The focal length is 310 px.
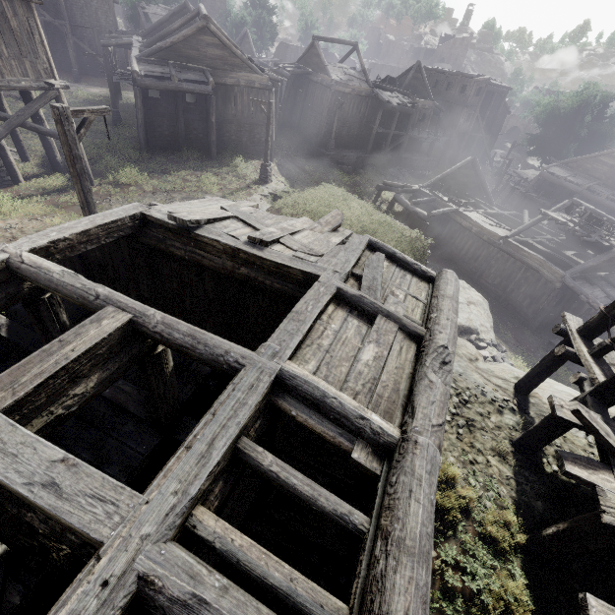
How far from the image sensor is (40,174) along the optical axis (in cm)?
1700

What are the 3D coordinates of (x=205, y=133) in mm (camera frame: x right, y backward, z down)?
(-7865, -24276, -13411)

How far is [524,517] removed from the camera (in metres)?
6.65

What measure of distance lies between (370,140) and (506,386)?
3174cm

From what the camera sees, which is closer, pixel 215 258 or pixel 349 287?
pixel 349 287

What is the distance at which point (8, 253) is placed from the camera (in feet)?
16.1

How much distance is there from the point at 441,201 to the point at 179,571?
28216mm

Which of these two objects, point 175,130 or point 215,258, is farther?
point 175,130

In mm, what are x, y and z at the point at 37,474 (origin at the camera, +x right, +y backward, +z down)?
(-2327, -2741, 1444)

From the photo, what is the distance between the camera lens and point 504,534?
6094 millimetres

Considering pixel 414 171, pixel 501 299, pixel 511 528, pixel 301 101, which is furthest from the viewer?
pixel 414 171

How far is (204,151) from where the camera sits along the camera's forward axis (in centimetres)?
2454

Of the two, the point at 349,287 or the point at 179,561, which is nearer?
the point at 179,561

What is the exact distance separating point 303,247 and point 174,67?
895 inches

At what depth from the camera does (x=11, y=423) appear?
9.96 feet

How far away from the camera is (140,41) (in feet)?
86.2

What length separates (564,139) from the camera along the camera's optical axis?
134 ft

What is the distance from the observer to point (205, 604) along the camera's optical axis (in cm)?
235

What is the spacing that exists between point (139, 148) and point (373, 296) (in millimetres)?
24264

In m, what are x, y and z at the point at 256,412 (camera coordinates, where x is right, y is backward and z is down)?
(-0.61, -3.74, 1.25)

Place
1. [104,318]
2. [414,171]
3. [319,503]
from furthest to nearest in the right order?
[414,171] > [104,318] > [319,503]

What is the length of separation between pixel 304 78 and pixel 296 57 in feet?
126

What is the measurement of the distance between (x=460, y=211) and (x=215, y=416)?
25.9m
